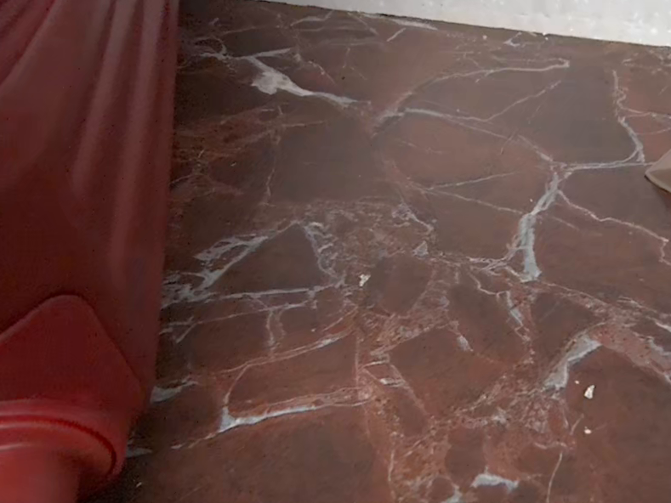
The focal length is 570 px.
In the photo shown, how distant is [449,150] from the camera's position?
303 mm

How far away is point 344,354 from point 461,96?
0.605 ft

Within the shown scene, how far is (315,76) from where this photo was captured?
14.58 inches

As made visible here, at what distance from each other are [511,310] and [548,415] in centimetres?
4.7

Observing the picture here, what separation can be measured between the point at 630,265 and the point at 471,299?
0.07 m

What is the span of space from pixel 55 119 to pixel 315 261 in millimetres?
123

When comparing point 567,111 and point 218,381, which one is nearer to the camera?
point 218,381

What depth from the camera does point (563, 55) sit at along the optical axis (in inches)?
14.27

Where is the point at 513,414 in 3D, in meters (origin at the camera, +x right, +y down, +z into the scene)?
(0.063, 0.054, 0.192)

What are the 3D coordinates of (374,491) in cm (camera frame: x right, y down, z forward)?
(1.3, 7.1, 18.3)

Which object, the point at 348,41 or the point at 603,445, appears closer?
the point at 603,445

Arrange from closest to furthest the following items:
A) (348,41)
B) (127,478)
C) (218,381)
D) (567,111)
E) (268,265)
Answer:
1. (127,478)
2. (218,381)
3. (268,265)
4. (567,111)
5. (348,41)

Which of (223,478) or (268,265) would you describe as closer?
(223,478)

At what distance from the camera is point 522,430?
0.615 ft

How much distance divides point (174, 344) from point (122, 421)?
55mm

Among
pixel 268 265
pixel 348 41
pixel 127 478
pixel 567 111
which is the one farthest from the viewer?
pixel 348 41

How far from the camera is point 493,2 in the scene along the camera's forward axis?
1.332 ft

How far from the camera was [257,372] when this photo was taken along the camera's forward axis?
22.3 cm

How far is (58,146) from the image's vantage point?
152 mm

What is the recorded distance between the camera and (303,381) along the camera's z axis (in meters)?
0.22

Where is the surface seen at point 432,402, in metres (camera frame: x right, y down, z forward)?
(0.035, 0.050, 0.201)

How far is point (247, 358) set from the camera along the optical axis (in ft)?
0.75

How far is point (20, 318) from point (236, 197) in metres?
0.15
